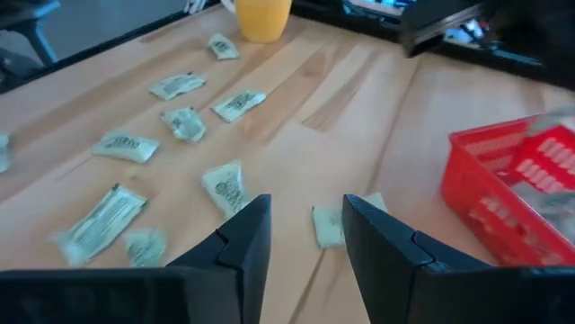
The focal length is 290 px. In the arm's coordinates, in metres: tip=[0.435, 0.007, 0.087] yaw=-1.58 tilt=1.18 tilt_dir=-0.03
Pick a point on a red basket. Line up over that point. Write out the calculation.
Red basket: pixel (519, 238)
Going straight down, the gripper lands at: (295, 309)
Gap right in the image ≈ 0.143 m
Gap up in the image ≈ 0.034 m
Image right, in the arm's axes = (cos(yaw), sin(yaw)) = (cos(-1.58), sin(-1.58)) = (-0.009, -1.000)
Image up, in the arm's axes = (-sin(yaw), cos(yaw)) = (1.000, -0.009)
Move = gap right * image right + gap up * image up = 0.143 * (-0.009, -1.000) + 0.034 * (1.000, -0.009) = (0.033, -0.143) m
Goal = tip + move = (0.435, 0.007) + (0.033, -0.143) = (0.468, -0.136) m
Distance to move = sqrt(0.033^2 + (-0.143)^2) = 0.147 m
Lined up before moving (within 0.02 m)? 0.147 >= 0.02, so no
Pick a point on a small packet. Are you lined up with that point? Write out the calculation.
Small packet: pixel (92, 234)
Going straight down, the gripper lands at: (295, 309)
Gap right in the image ≈ -0.134 m
Gap up in the image ≈ 0.041 m
Image right, in the arm's axes = (cos(yaw), sin(yaw)) = (cos(-1.58), sin(-1.58)) = (-0.009, -1.000)
Image up, in the arm's axes = (-sin(yaw), cos(yaw)) = (1.000, -0.009)
Move = gap right * image right + gap up * image up = -0.134 * (-0.009, -1.000) + 0.041 * (1.000, -0.009) = (0.042, 0.134) m
Goal = tip + move = (0.435, 0.007) + (0.042, 0.134) = (0.477, 0.141) m
Distance to move = sqrt(0.042^2 + 0.134^2) = 0.140 m
Lined up (within 0.02 m)? 0.140 >= 0.02, so no
